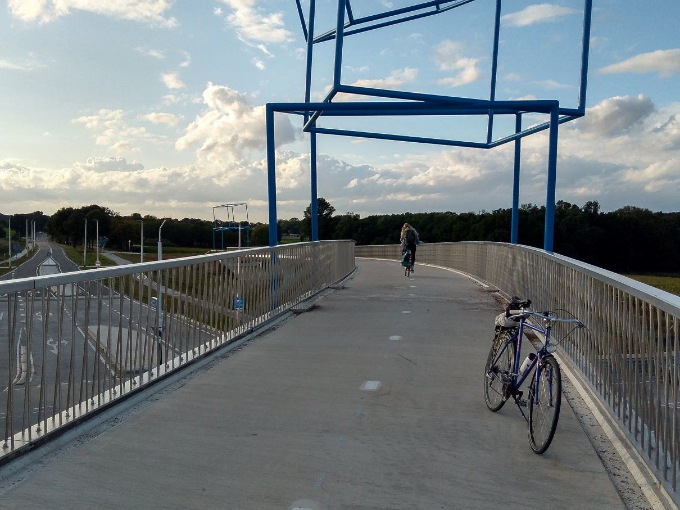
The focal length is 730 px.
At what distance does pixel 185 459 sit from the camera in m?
4.76

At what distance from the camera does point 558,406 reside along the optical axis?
15.4ft

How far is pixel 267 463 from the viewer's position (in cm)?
468

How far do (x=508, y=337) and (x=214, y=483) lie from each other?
2.75 meters

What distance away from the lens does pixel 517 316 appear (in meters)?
5.73

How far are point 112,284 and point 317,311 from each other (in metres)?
7.08

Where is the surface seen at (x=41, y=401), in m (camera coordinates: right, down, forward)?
(-1.98, 0.98, 4.96)

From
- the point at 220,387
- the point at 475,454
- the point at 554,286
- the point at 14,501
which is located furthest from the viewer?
the point at 554,286

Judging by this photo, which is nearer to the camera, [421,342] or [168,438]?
[168,438]

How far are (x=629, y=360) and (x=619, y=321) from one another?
411 millimetres

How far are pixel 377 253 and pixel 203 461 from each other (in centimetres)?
4677

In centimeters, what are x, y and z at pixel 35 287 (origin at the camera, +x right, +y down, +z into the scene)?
(-197, 21, 482)

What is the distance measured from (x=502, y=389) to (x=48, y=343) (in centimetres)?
341

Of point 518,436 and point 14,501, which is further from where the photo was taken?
point 518,436

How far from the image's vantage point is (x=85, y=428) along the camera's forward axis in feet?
17.6

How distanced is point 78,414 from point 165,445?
853 millimetres

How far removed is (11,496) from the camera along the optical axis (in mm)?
4083

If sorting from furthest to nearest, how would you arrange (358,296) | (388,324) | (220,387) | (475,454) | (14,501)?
(358,296)
(388,324)
(220,387)
(475,454)
(14,501)

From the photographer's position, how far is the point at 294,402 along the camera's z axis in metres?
6.25

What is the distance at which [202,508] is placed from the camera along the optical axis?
3.96 m

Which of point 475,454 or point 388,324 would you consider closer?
point 475,454

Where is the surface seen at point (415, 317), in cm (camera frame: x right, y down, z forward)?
(124, 102, 1204)

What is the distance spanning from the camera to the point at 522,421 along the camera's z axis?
5.83 metres
